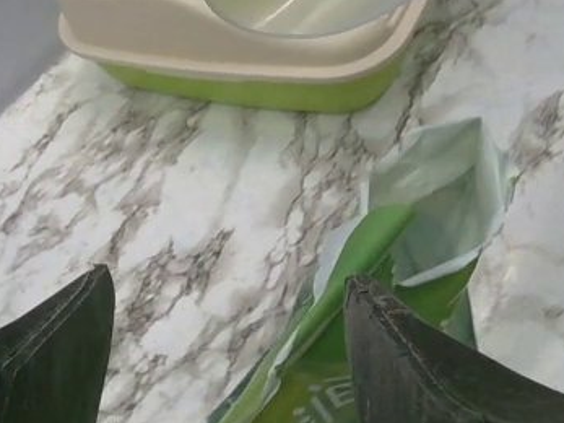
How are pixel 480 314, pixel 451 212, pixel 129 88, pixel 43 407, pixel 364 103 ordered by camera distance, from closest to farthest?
pixel 43 407 < pixel 451 212 < pixel 480 314 < pixel 364 103 < pixel 129 88

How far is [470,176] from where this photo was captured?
30.5 cm

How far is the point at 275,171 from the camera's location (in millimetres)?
583

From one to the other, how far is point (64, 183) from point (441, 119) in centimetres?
36.9

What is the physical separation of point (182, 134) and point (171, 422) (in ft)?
0.912

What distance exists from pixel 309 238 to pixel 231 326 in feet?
0.322

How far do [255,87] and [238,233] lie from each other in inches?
5.23

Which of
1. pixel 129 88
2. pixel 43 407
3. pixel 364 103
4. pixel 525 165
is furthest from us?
pixel 129 88

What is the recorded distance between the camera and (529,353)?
45.7 centimetres

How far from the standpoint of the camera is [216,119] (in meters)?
0.628

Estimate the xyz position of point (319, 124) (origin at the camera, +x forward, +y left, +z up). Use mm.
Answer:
(597, -34, 81)

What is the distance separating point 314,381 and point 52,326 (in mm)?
176

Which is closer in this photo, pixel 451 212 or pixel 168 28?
pixel 451 212

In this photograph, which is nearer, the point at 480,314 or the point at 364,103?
the point at 480,314

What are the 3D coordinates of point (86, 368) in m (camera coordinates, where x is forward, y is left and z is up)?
(0.126, 0.039, -0.031)

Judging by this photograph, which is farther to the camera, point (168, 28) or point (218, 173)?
point (218, 173)

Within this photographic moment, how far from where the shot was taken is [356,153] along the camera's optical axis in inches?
22.56

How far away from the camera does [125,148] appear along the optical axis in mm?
636

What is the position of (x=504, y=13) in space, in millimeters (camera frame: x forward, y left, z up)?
(617, -213, 190)

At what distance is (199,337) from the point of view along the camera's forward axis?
0.516m

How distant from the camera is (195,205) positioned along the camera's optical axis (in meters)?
0.583

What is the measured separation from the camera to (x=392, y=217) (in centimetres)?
21.2

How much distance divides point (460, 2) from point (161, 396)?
0.466 meters
